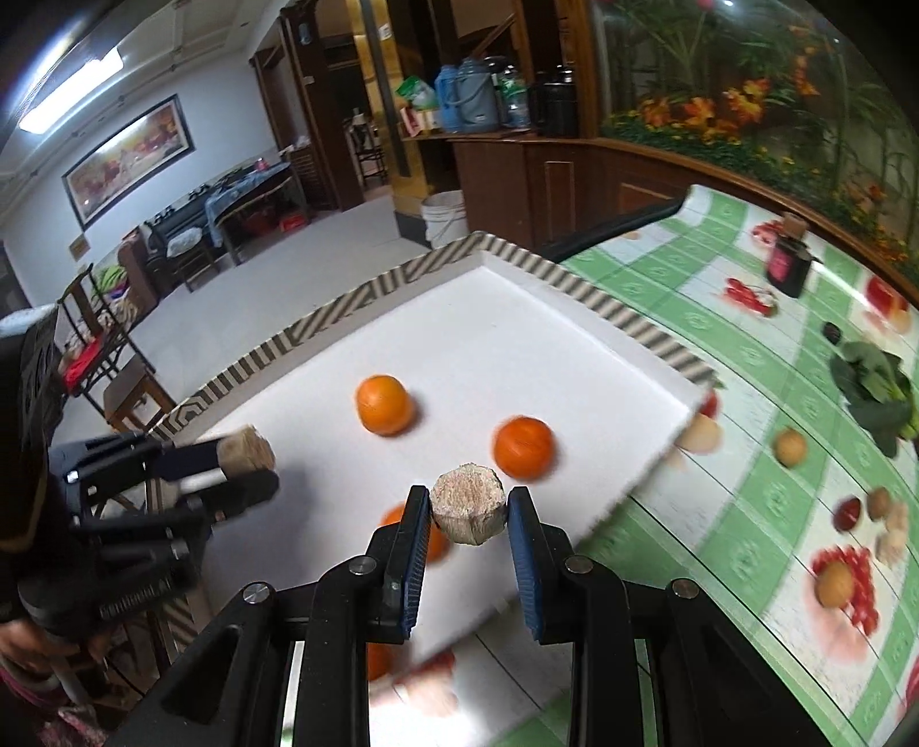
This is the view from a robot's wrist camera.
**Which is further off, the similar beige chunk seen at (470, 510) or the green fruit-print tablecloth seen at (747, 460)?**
the green fruit-print tablecloth

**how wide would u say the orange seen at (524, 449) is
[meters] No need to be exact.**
around 0.04 m

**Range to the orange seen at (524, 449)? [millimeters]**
around 169 mm

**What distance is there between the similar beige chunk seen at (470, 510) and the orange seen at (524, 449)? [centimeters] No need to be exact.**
around 7 cm

